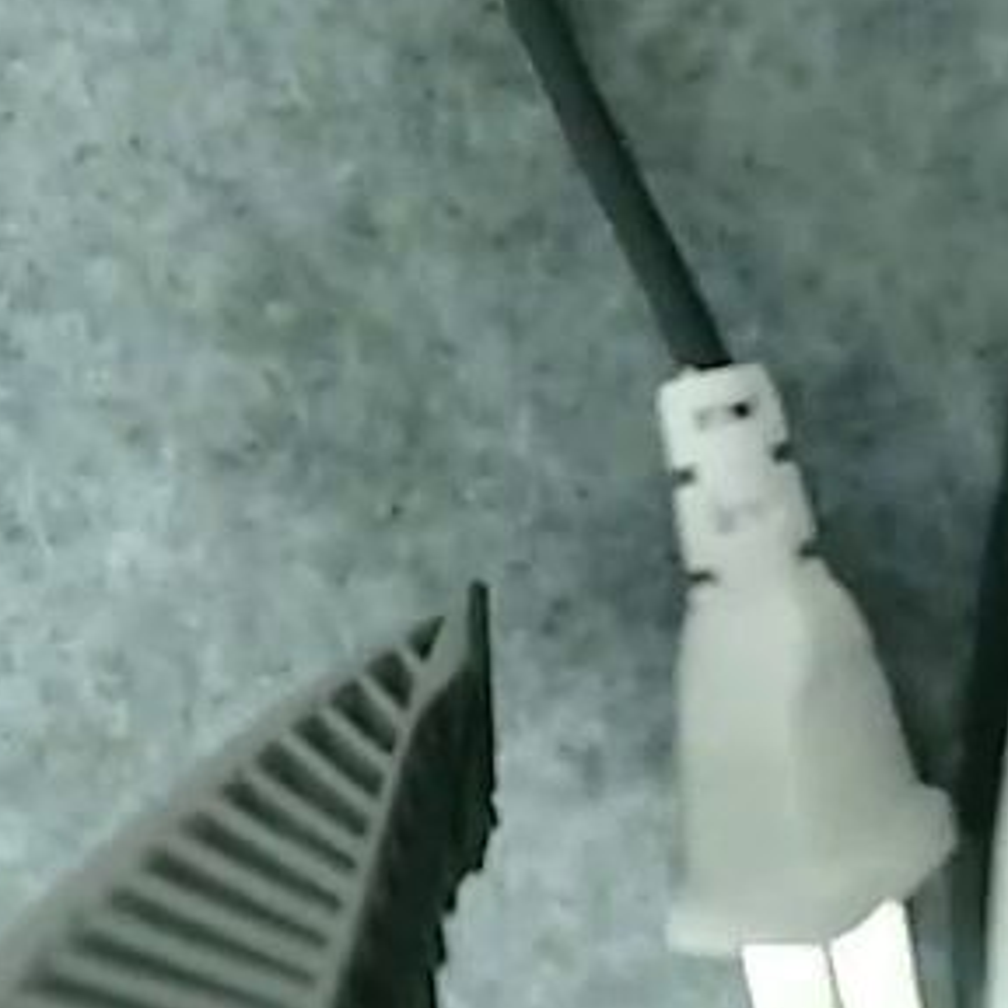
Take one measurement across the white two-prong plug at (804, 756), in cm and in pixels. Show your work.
Real span ≈ 1.6 cm
Edges: (680, 759), (908, 755)
Span in the image = √((908 − 680)² + (759 − 755)²) = 228 px
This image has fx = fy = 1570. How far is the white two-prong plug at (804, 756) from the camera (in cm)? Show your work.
Depth = focal length × real span ÷ span in the image = 1570 × 1.6 ÷ 228 = 11.0 cm
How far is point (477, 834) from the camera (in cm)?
11.3
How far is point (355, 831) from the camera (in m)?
0.10
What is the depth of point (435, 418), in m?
0.13
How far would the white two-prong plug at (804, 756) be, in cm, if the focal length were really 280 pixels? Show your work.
Depth = focal length × real span ÷ span in the image = 280 × 1.6 ÷ 228 = 2.0 cm
